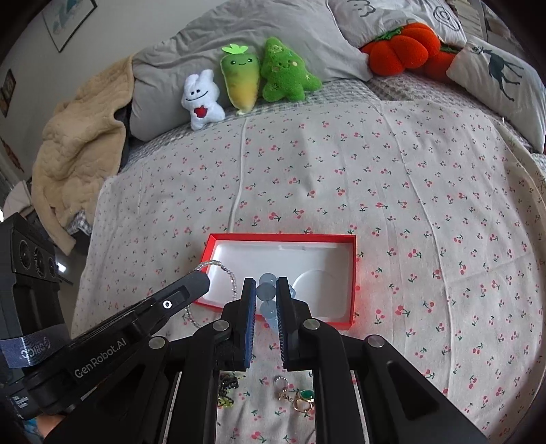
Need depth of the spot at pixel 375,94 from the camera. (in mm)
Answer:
Roughly 488 mm.
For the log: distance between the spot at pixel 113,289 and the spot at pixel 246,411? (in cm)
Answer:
Somewhere around 35.9 cm.
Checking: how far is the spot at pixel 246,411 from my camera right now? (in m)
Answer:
It's about 0.177 m away.
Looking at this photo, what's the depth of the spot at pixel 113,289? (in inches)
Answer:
Roughly 13.6 in.
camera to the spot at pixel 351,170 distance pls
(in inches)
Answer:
It's roughly 12.5 in from the lens.
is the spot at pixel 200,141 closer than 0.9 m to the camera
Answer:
yes
